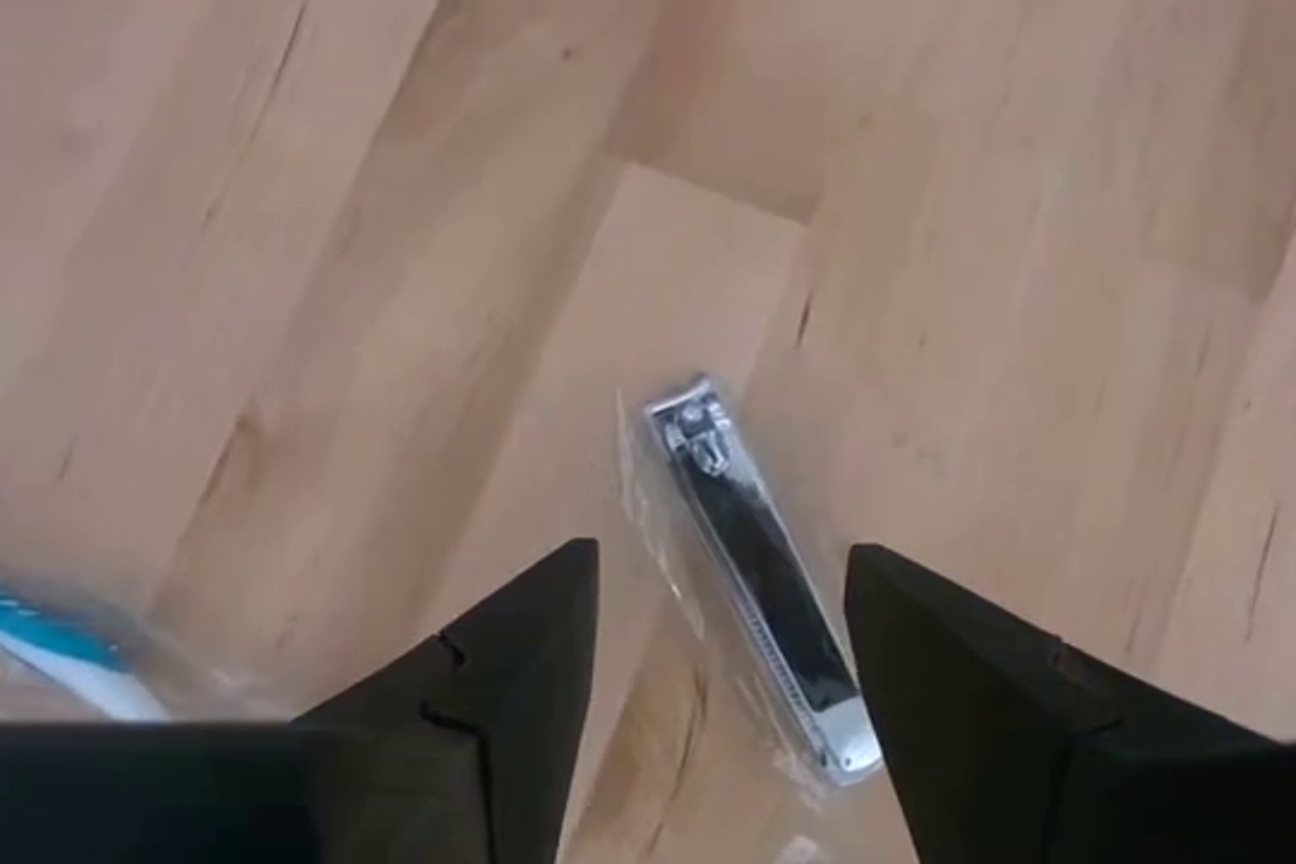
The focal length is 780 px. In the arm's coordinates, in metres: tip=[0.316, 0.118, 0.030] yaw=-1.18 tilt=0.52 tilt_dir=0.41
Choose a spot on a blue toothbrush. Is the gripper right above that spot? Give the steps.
Blue toothbrush: pixel (3, 630)
Spot straight below the gripper: (726, 569)
Error right in the image: about -0.125 m
Error up in the image: about -0.012 m
Image right, in the arm's axes = (cos(yaw), sin(yaw)) = (cos(-1.18), sin(-1.18)) = (0.381, -0.925)
Image up, in the arm's axes = (-sin(yaw), cos(yaw)) = (0.925, 0.381)
Move = error right * image right + error up * image up = -0.125 * (0.381, -0.925) + (-0.012) * (0.925, 0.381) = (-0.059, 0.111) m
Target = tip + move = (0.316, 0.118) + (-0.059, 0.111) = (0.257, 0.229) m
Distance to move = sqrt((-0.059)^2 + 0.111^2) = 0.126 m
Lined up (within 0.02 m)? 0.126 >= 0.02, so no
